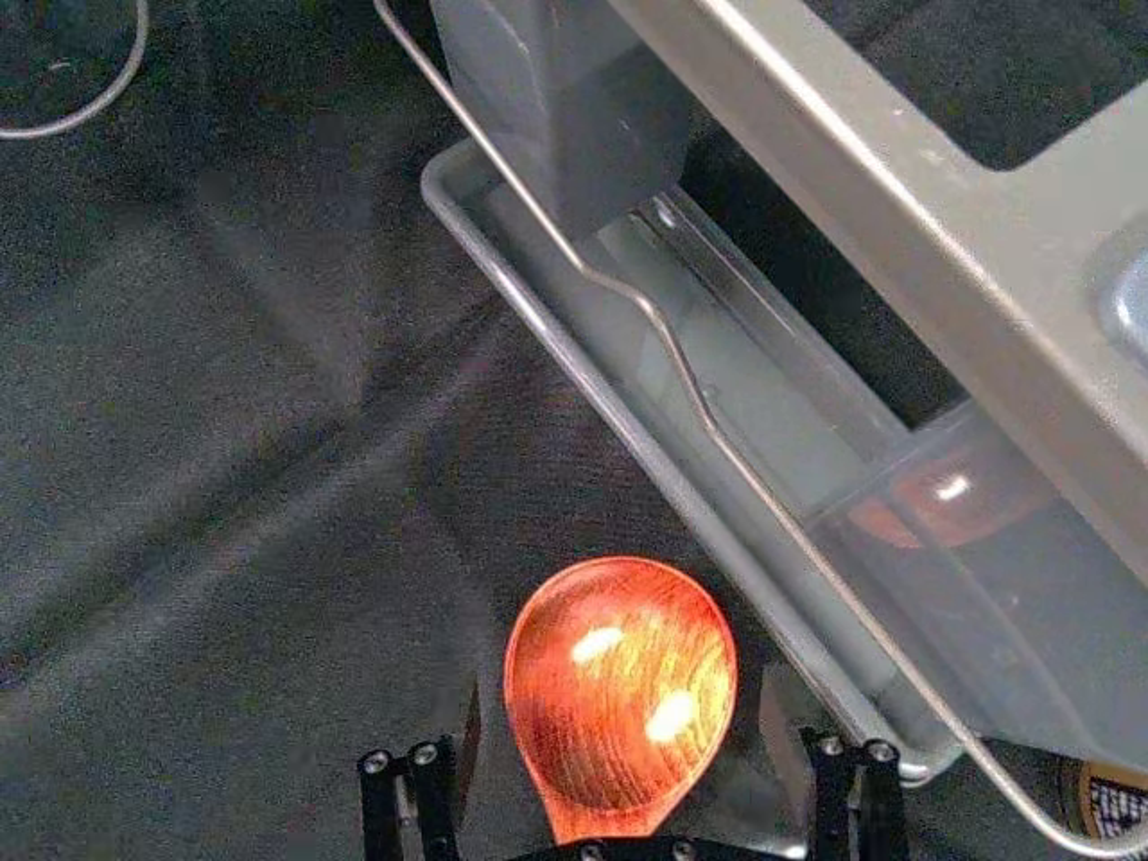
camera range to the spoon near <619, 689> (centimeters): 18.8
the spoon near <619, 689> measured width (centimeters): 6.2
